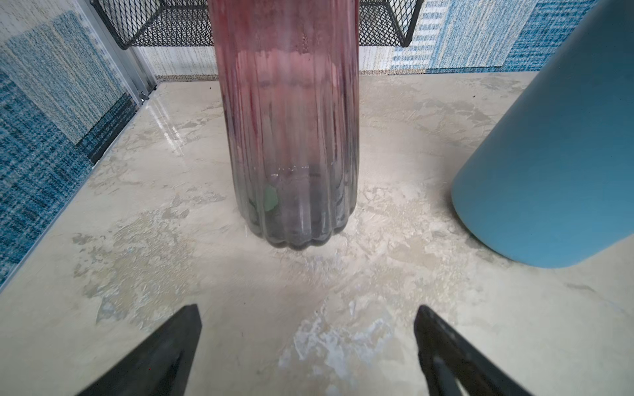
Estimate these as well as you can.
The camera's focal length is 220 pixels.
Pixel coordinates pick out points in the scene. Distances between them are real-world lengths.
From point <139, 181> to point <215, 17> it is two hundred four millimetres.
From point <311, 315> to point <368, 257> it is sixty-two millimetres.
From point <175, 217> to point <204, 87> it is two hundred thirty-six millimetres.
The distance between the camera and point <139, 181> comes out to two hundred forty-one millimetres.
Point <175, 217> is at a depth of two hundred twelve millimetres.
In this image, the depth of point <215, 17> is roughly one hundred five millimetres.
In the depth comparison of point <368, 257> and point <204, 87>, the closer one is point <368, 257>.
